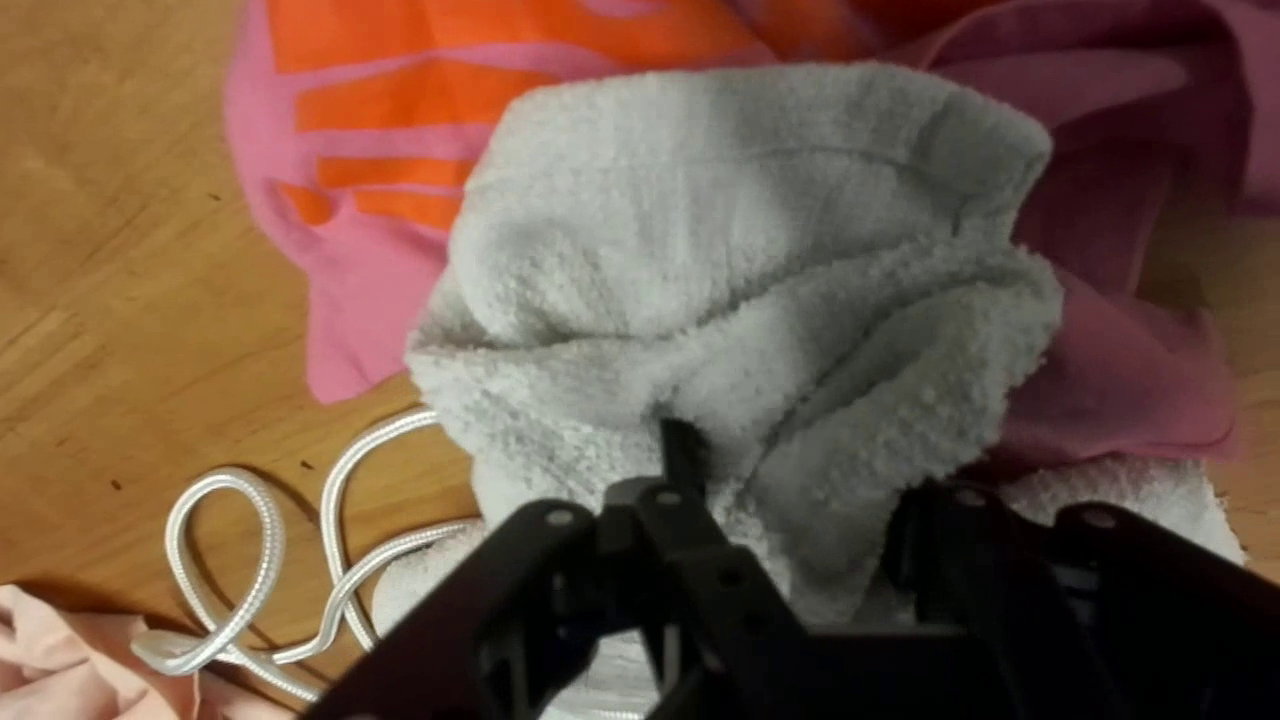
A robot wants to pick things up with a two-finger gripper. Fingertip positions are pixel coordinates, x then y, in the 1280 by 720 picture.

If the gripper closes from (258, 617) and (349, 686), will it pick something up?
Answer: No

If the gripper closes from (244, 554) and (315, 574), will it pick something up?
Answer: Yes

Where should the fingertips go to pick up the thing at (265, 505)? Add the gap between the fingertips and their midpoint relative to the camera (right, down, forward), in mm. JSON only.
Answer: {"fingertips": [[219, 546], [323, 612]], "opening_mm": 44, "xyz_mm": [-137, 80, 271]}

